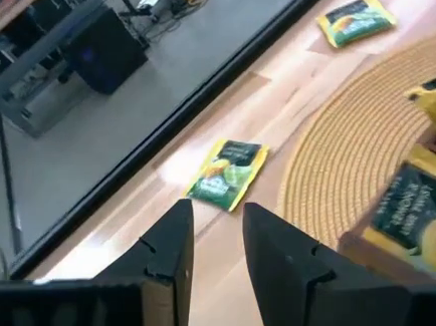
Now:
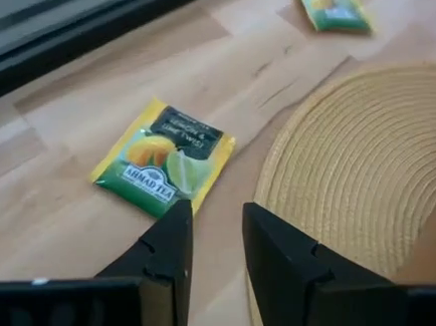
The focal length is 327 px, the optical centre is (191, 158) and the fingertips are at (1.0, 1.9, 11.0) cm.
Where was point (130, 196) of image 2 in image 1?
[203, 196]
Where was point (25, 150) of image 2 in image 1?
[156, 188]
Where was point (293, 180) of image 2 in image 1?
[310, 161]
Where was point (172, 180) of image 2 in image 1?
[227, 181]
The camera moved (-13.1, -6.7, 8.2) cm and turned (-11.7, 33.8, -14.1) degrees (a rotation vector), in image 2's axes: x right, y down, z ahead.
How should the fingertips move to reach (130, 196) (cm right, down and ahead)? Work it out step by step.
Same point in image 1: (203, 196)
Lens distortion: small
Corrected for the turn = (203, 196) rotated by (11.7, -33.8, 14.1) degrees = (-12, 103)
Shift in x = -12 - 130 = -142 px
Pixels from centre = -12 - 191 = -203 px
Depth = (focal length * move right - pixels from centre * move ahead) / shift = (327 * (-13.1) - (-203) * 8.2) / (-142) = (-4283.7 - (-1664.6)) / (-142) = -2619.1 / (-142) = 18.4 cm
Right of the camera = (x - centre x) * depth / focal length = (130 - 191) * 18.4 / 327 = -3.4 cm
Down from the camera = (y - centre y) * depth / focal length = (196 - 158) * 18.4 / 327 = 2.1 cm
Offset = (right, down, depth) - fingertips = (-3.4, 2.1, 18.4) - (1.0, 1.9, 11.0) = (-4.4, 0.2, 7.4) cm
Would the fingertips close on that exact spot? no
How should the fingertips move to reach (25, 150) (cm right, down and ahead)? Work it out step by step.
Same point in image 1: (156, 188)
Lens distortion: small
Corrected for the turn = (156, 188) rotated by (11.7, -33.8, 14.1) degrees = (-81, 76)
Shift in x = -81 - 25 = -106 px
Pixels from centre = -81 - 191 = -272 px
Depth = (focal length * move right - pixels from centre * move ahead) / shift = (327 * (-13.1) - (-272) * 8.2) / (-106) = (-4283.7 - (-2230.4)) / (-106) = -2053.3 / (-106) = 19.4 cm
Right of the camera = (x - centre x) * depth / focal length = (25 - 191) * 19.4 / 327 = -9.8 cm
Down from the camera = (y - centre y) * depth / focal length = (150 - 158) * 19.4 / 327 = -0.5 cm
Offset = (right, down, depth) - fingertips = (-9.8, -0.5, 19.4) - (1.0, 1.9, 11.0) = (-10.8, -2.4, 8.4) cm
Would the fingertips close on that exact spot? no
